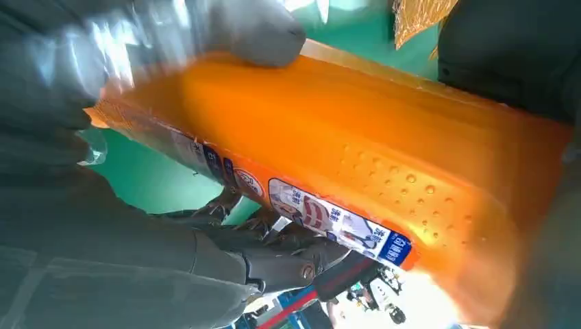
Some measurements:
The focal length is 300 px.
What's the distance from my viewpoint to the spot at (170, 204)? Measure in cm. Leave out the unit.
46.9
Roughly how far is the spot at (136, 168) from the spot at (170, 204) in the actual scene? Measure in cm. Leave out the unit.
11.7
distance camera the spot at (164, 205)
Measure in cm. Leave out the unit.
46.4
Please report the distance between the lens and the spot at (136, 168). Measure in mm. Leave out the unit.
367
